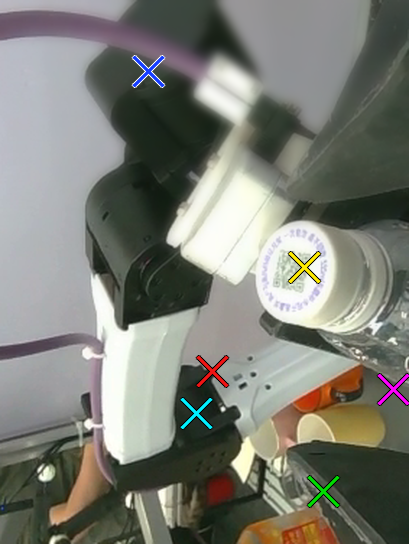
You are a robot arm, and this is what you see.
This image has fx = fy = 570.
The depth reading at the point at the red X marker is 20.4 in.
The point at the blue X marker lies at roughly 9.6 in from the camera.
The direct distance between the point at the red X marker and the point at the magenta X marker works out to 13.5 in.
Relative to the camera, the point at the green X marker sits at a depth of 4.3 in.
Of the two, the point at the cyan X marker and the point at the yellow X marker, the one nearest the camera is the point at the yellow X marker.
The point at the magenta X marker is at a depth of 29.4 in.
